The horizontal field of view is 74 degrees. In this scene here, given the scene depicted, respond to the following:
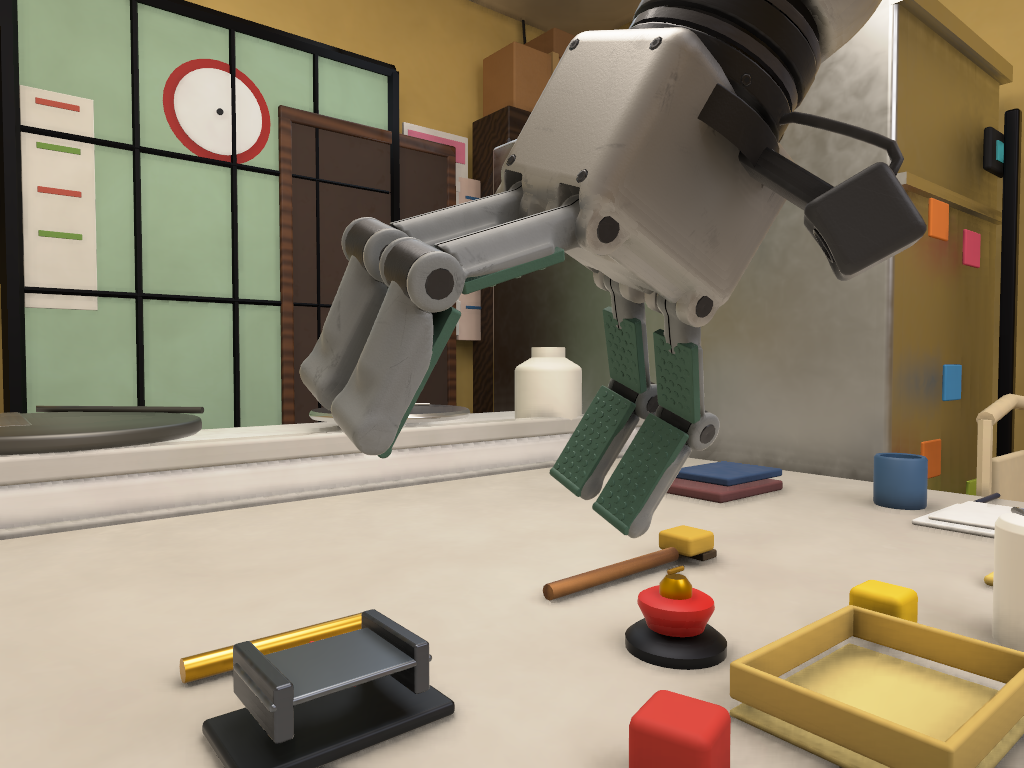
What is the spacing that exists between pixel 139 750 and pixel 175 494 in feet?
2.86

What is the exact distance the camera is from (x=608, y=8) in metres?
3.42

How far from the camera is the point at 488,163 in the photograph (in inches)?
126.37

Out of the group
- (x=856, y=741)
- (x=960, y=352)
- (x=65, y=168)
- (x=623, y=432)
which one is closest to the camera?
(x=623, y=432)

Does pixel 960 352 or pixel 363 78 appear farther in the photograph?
pixel 363 78

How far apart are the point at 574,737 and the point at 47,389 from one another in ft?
7.56

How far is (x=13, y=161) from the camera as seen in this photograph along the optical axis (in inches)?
83.03

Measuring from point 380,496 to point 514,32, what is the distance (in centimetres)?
295.1

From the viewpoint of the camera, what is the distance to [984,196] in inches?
83.10

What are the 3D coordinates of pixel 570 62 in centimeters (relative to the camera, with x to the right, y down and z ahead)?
(1.9, -10.4, 21.8)

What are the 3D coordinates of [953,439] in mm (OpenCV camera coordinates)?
(1304, 164, 1997)

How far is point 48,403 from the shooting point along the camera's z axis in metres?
2.20

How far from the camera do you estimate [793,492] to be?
1.49 meters

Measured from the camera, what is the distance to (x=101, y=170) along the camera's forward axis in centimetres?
227.6

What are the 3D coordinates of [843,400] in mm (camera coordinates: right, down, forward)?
(884, 44, 1805)

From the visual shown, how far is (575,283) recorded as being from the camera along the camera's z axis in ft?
8.48

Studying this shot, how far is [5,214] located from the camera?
210.0 cm

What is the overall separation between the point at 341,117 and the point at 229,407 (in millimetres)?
1273

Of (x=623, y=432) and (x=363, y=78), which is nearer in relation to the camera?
(x=623, y=432)

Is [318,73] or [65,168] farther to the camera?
[318,73]

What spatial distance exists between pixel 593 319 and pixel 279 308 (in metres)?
1.23

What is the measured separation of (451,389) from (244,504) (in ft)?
6.04

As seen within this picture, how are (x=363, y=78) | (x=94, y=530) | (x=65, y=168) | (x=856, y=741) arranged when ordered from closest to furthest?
(x=856, y=741) < (x=94, y=530) < (x=65, y=168) < (x=363, y=78)
